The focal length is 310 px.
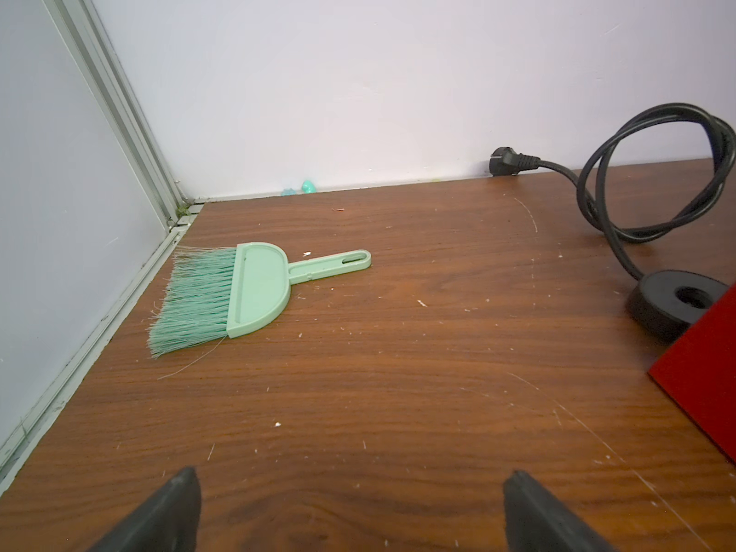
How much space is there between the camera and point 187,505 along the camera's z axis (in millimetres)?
77

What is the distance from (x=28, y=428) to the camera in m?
0.215

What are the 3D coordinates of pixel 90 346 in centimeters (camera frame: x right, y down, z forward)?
(-26.4, 6.3, 27.4)

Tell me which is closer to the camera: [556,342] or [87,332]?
[556,342]

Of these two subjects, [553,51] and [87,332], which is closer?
[87,332]

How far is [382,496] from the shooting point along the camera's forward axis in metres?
0.158

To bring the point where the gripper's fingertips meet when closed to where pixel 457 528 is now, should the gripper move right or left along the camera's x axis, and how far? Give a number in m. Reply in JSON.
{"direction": "right", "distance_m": 0.049}

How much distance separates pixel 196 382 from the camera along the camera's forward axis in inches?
8.47

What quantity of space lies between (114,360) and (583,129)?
57.8 cm

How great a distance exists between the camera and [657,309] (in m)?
0.220

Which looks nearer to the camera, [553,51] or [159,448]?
[159,448]

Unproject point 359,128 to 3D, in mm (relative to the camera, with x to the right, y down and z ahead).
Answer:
(-14, -182, 424)

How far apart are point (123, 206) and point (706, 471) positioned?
54.6cm

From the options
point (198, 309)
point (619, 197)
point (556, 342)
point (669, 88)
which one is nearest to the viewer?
point (556, 342)

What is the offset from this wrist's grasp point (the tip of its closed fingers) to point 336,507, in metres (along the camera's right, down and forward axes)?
(-0.011, 0.057, 0.062)

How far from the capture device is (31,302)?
25.2cm

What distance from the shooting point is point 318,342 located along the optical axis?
0.237 meters

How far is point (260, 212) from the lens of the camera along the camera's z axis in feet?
1.315

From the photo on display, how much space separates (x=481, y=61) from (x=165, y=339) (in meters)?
0.435

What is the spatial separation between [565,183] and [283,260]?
351mm

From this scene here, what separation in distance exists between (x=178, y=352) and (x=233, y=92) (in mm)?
311

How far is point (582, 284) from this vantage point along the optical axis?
269 millimetres

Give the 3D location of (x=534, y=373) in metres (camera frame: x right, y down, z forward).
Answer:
(0.109, 0.061, 0.209)

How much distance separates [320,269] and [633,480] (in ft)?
0.808

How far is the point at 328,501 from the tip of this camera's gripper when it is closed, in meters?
0.086

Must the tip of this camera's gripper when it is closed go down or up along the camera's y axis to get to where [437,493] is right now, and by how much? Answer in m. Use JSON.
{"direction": "down", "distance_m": 0.050}

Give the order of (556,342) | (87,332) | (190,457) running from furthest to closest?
(87,332), (556,342), (190,457)
